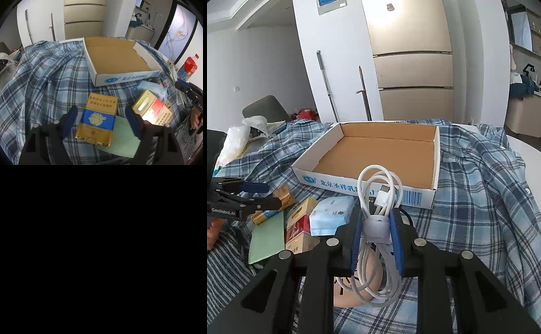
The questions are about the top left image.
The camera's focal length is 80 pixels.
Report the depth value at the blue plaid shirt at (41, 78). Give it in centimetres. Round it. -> 14 cm
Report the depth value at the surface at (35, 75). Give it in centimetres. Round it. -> 14 cm
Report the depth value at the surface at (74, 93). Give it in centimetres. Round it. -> 16 cm
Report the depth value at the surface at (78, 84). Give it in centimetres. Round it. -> 17 cm
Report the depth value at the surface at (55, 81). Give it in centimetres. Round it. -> 16 cm
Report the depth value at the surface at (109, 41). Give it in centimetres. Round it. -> 27 cm
